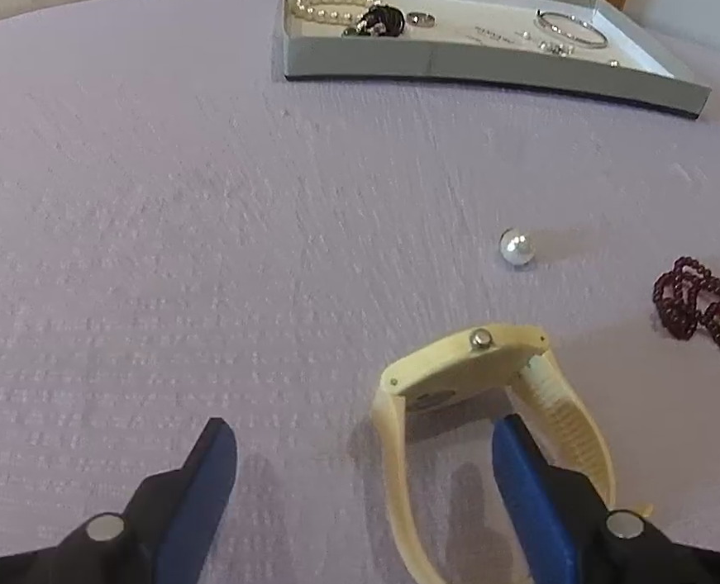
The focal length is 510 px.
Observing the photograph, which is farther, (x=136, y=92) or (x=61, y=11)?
(x=61, y=11)

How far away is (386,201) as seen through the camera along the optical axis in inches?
7.85

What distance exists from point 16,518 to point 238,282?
0.10 metres

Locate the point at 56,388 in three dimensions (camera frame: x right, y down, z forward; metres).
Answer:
(-0.094, 0.029, 0.135)

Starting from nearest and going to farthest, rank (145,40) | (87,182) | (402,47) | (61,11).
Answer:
(87,182) → (402,47) → (145,40) → (61,11)

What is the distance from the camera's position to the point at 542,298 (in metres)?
0.17

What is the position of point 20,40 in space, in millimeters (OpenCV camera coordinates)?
(-294, -219, 326)

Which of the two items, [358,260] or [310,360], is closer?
[310,360]

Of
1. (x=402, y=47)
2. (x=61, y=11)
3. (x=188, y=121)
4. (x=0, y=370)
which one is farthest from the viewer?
(x=61, y=11)

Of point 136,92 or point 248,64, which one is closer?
point 136,92

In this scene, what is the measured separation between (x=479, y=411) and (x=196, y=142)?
17.1 centimetres

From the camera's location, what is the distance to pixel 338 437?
0.13m

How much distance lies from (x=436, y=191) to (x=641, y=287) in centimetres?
9.4

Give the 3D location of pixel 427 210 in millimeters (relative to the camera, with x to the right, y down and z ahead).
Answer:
(27, -32, 198)

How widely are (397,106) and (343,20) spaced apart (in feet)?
0.42

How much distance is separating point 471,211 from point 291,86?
0.425ft

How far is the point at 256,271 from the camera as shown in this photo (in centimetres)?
17.1

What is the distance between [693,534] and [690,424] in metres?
0.04

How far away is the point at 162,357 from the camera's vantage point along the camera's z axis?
146 millimetres

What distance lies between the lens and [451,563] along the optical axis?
0.11 meters

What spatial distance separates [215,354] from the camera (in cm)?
14.8

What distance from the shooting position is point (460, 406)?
143 mm

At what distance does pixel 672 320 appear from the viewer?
16.5 centimetres
